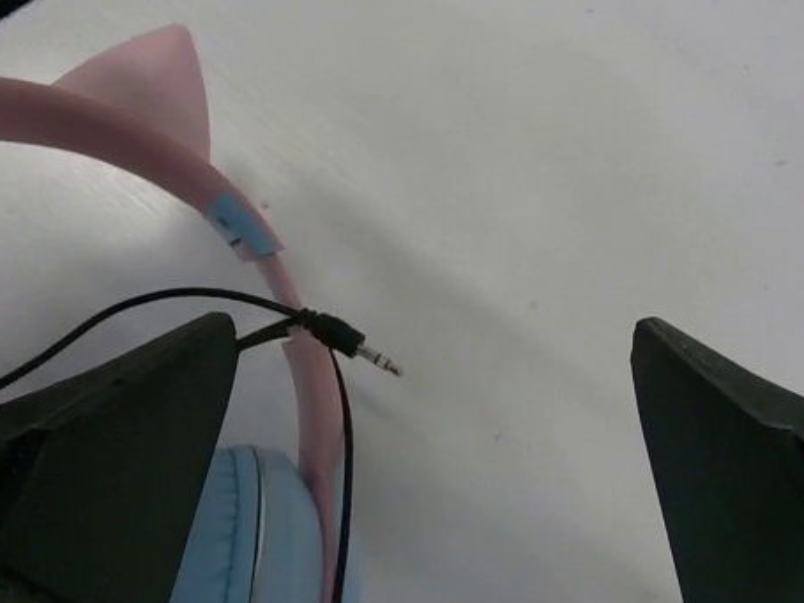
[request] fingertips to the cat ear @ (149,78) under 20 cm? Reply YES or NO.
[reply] YES
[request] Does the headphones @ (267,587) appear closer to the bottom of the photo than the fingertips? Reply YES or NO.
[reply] YES.
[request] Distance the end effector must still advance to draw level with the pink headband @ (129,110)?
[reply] Roughly 7.7 cm ahead of the tips.
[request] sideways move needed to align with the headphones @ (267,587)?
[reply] Close to 4.3 cm left.
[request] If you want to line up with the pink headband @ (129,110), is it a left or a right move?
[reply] Left!
